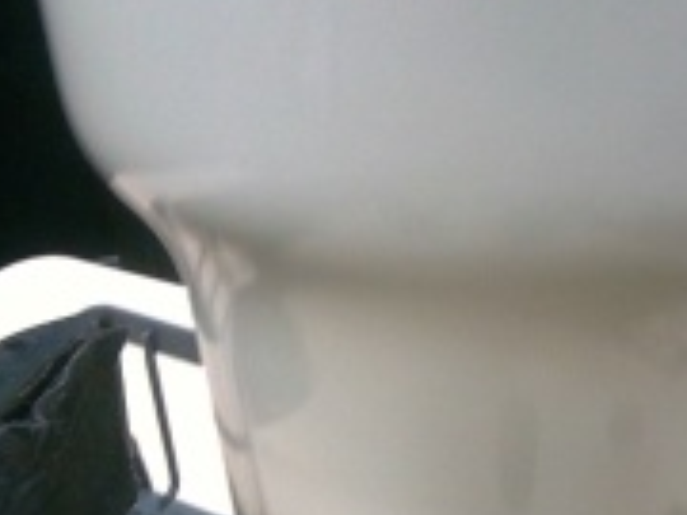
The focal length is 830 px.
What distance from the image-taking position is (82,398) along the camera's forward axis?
0.082 meters

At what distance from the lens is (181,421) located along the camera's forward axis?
1.185ft

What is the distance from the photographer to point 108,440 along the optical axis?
0.087 meters

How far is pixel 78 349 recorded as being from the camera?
0.085 meters
